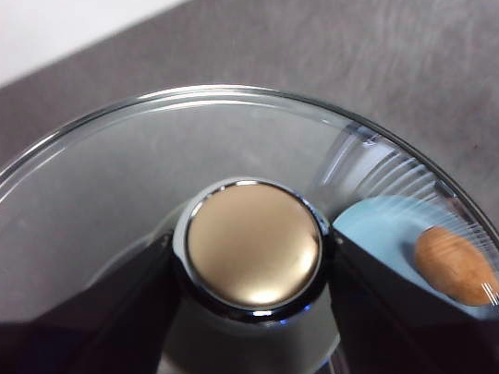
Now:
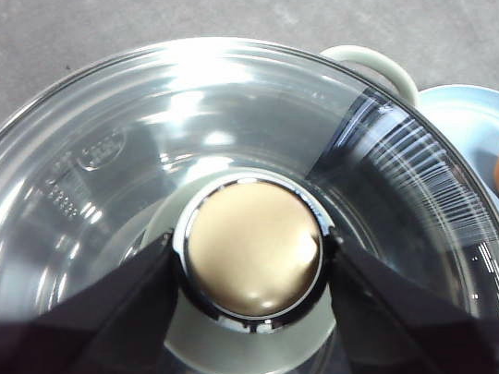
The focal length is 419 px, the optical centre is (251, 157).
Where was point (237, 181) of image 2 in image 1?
moved
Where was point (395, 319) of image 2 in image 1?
on the gripper
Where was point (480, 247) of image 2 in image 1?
hidden
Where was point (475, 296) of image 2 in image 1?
hidden
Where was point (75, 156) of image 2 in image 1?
hidden
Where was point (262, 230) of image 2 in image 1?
moved
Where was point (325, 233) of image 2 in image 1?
on the gripper
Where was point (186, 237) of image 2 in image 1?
moved
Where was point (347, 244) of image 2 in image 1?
on the gripper
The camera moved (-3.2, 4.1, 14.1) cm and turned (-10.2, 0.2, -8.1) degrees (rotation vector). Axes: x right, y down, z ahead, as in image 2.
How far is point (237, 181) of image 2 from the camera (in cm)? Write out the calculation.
Match in image 1: it moved, so can't triangulate
Depth by eye ~ 12.1 cm
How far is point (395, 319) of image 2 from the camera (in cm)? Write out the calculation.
Match in image 1: it moves with the camera, so can't triangulate
Depth by eye ~ 8.6 cm
